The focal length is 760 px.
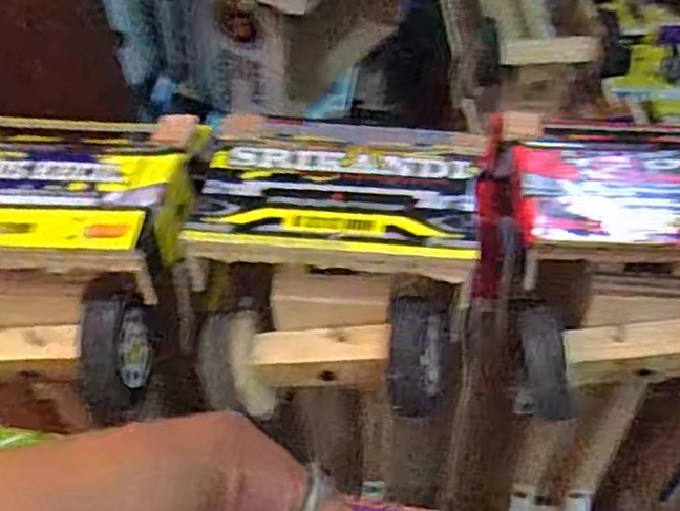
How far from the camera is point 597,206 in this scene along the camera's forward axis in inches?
14.60

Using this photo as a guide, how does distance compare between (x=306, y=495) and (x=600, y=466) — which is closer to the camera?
(x=306, y=495)

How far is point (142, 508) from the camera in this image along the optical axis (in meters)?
0.18

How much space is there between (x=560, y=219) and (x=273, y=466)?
0.709 ft

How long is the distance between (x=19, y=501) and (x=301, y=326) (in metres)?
0.23

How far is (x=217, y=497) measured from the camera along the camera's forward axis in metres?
0.19

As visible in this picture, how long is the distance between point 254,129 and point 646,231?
21.5 centimetres

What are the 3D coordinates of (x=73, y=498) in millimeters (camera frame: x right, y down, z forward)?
(-60, 55, 170)

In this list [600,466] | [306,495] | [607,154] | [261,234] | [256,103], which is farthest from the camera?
[256,103]

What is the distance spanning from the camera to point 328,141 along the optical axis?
42.4 cm

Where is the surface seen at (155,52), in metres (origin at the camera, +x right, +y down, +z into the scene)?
(-0.188, -0.207, 0.793)

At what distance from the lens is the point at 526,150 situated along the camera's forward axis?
0.40m

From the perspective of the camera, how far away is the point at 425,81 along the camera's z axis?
3.008ft

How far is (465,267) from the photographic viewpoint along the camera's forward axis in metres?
0.35

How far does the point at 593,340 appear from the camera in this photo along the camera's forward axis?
38.8 cm

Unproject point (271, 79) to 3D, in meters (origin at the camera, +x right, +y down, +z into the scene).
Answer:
(-0.061, -0.157, 0.688)

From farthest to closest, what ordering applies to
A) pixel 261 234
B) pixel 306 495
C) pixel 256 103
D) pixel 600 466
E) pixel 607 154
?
pixel 256 103 → pixel 600 466 → pixel 607 154 → pixel 261 234 → pixel 306 495

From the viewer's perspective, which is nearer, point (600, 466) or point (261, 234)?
point (261, 234)

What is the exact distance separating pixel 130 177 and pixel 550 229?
212mm

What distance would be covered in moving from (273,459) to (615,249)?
0.734 feet

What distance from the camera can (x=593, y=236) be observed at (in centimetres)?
36.1

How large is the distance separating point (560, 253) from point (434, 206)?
0.07 metres
